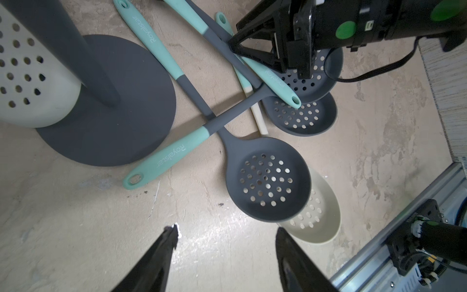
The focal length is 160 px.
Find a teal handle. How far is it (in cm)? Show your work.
Position in the image: (166, 157)
Edge pixels: (160, 150), (171, 166)
Size in pixels = √((171 - 160)² + (166 - 150)²) = 19 px
Real size ≈ 2.0 cm
Distance = focal length · real size / size in pixels = 160 · 2.0 / 19 = 16.8 cm
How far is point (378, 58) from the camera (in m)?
0.38
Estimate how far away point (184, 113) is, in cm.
20.8
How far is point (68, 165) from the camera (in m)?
0.16
